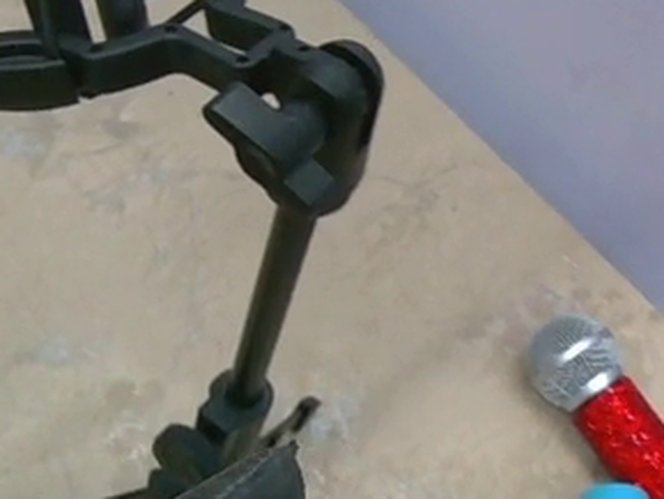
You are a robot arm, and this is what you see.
Which one is deeper in the image, pixel column 453, row 401 or pixel column 313, row 194? Reply in plain English. Answer: Pixel column 453, row 401.
Depth to pixel column 630, row 490, please. No need to be exact. Reply in plain English. Answer: Its depth is about 467 mm.
Depth check: is pixel column 485, row 90 in front of pixel column 467, row 369 from the camera's point of view? Write 1 for yes and 0 for no. Answer: 0
Quick one: pixel column 221, row 81 or pixel column 660, row 150, which is farther out from the camera? Reply in plain English. Answer: Looks like pixel column 660, row 150.
